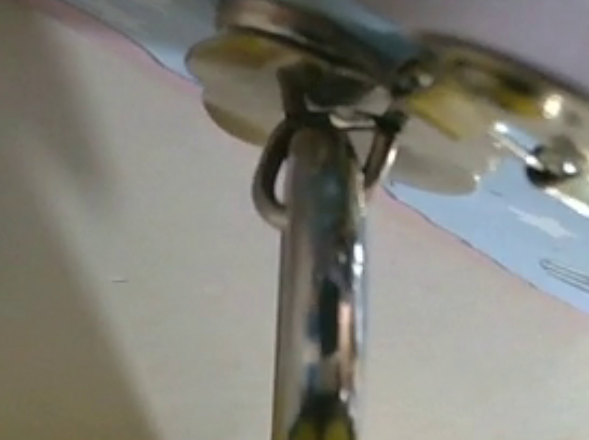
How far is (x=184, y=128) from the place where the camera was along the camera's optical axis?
9.6 cm

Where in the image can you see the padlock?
[510, 121]

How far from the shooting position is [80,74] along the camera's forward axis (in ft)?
0.29

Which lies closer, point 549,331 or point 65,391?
point 65,391

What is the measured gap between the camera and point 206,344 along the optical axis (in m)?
0.10

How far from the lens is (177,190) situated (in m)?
0.10

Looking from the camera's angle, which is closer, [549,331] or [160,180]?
[160,180]

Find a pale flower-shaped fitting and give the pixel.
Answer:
(279, 67)

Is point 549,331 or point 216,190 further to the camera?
point 549,331

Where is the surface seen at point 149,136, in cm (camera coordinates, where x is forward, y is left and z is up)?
(9.4, 1.6, 0.9)

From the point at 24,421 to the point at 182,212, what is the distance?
29mm

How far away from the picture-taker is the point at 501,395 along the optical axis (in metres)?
0.13

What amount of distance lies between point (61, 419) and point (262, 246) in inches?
1.20

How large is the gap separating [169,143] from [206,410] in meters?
0.03

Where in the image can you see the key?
(322, 307)

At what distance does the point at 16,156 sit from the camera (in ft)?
0.29

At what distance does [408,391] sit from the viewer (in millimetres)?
120

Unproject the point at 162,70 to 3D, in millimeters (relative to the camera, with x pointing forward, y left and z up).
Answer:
(93, 15, 17)

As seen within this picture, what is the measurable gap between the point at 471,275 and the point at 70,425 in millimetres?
58

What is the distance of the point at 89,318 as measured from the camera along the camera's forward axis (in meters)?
0.10
